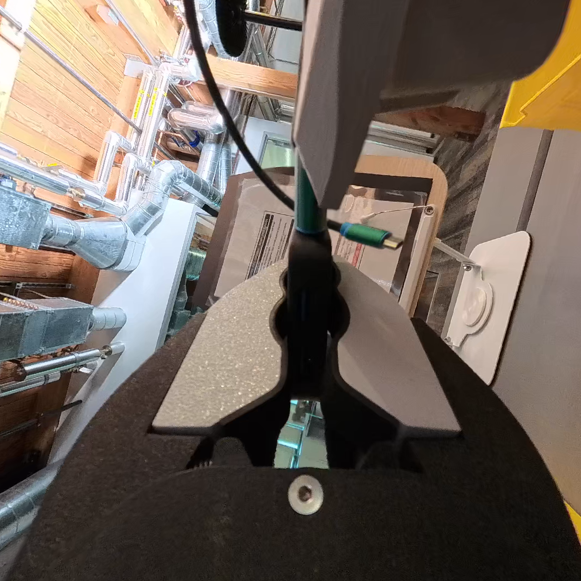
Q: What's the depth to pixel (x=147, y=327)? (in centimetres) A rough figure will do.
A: About 297 centimetres
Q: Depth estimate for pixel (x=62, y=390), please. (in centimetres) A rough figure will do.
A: About 310 centimetres
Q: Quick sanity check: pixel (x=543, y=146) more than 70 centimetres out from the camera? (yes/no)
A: No
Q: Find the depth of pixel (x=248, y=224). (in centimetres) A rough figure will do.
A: About 50 centimetres
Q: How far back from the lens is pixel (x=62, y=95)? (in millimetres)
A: About 2536 millimetres
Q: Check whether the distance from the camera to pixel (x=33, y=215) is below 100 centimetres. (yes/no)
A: No
